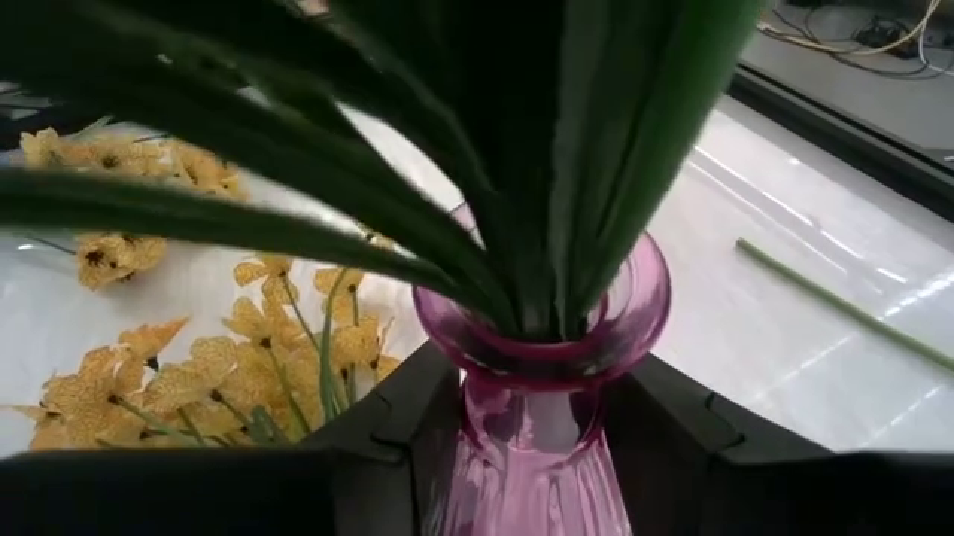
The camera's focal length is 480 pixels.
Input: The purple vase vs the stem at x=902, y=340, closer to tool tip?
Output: the purple vase
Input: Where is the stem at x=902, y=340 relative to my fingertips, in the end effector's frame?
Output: right: 16.5 cm / down: 4.2 cm / forward: 8.2 cm
